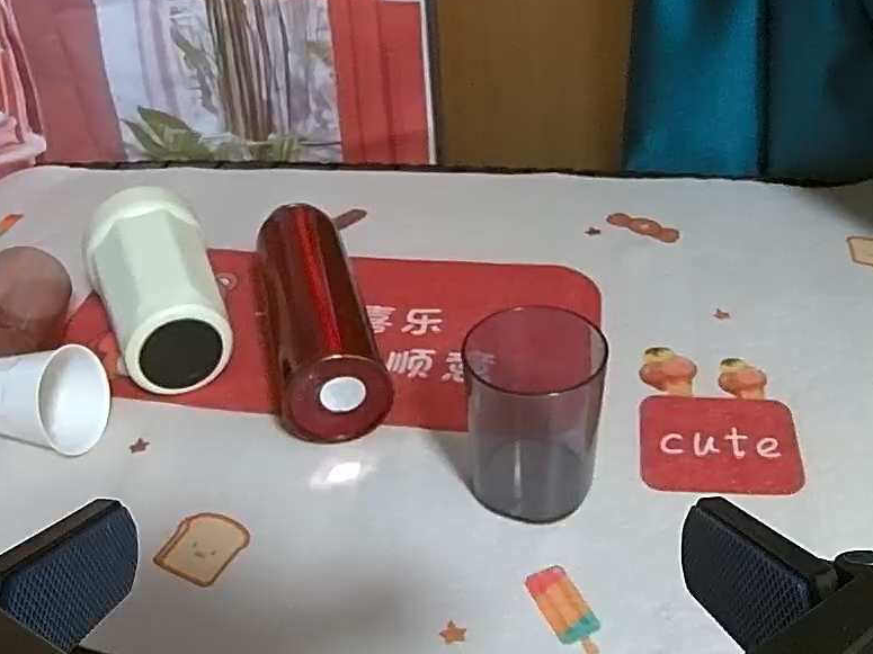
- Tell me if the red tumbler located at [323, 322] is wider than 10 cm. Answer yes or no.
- No.
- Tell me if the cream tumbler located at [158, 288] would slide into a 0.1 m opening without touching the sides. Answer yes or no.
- Yes.
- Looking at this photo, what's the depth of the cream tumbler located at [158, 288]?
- 49 cm.
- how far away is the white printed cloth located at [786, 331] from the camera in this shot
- 53 cm.
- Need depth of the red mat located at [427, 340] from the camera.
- 55 cm.
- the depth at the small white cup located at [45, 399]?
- 45 cm.
